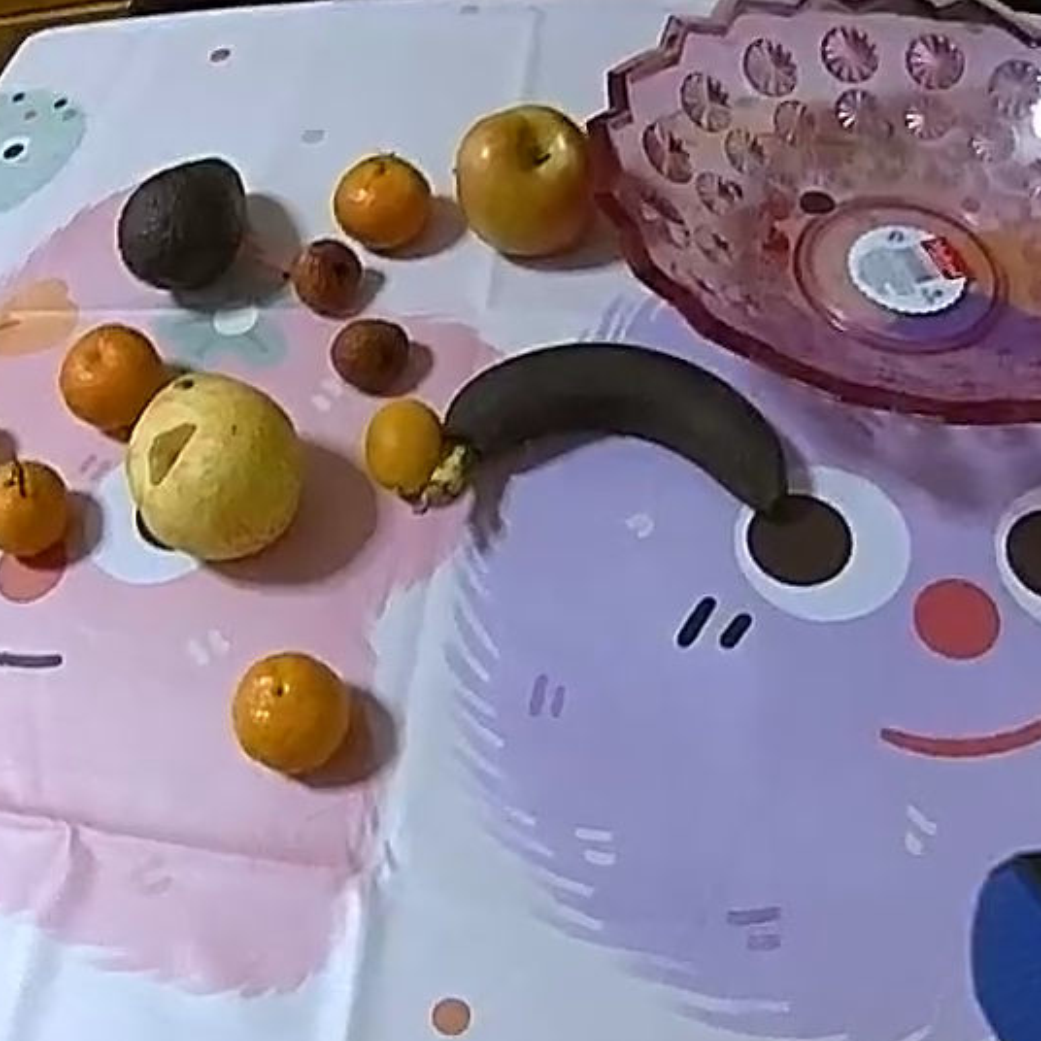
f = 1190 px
If you slide a card upward over the picture from the bottom, which of the pale yellow fruit at column 216, row 467 or the dark pebbly avocado disappears sooner?
the pale yellow fruit
Which half of the photo should I crop off to remove the pale yellow fruit at column 216, row 467, right or left?
left
